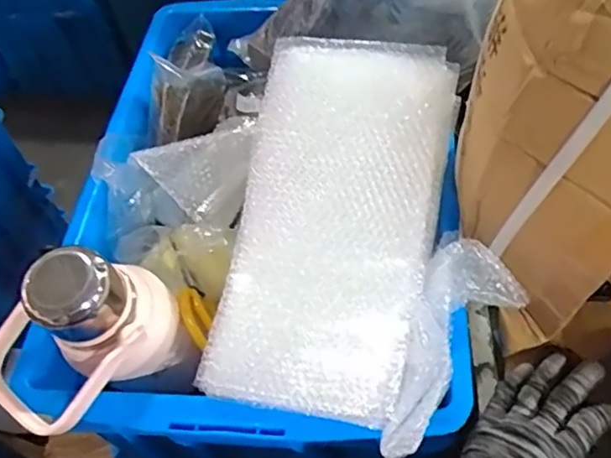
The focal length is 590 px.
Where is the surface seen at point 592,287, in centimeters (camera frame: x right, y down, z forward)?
(20.2, 4.1, 40.9)

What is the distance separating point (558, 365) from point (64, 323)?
373 mm

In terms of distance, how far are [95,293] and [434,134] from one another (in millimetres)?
291

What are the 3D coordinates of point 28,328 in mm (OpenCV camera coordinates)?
(-233, 84, 512)

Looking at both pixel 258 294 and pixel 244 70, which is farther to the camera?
pixel 244 70

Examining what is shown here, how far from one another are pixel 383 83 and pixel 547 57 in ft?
0.53

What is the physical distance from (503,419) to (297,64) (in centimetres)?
32.9

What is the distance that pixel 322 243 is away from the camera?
484 mm

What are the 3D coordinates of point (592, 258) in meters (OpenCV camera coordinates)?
(0.198, 0.021, 0.400)

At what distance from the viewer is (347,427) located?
43.3 centimetres

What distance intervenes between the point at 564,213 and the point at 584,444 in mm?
160

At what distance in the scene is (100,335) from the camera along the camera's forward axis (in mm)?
472

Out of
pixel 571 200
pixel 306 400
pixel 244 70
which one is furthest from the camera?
pixel 244 70

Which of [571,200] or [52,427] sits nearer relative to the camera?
[571,200]

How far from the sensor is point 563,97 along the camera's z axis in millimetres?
360

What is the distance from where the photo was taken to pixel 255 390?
1.484 feet

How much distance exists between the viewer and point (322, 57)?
503mm

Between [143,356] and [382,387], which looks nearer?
[382,387]

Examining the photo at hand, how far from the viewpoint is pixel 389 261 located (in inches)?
18.39

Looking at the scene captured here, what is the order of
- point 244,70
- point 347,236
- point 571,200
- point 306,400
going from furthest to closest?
point 244,70 > point 347,236 > point 306,400 > point 571,200

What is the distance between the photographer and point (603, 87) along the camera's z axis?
0.34 m

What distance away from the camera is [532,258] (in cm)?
44.3

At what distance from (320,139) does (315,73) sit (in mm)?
57
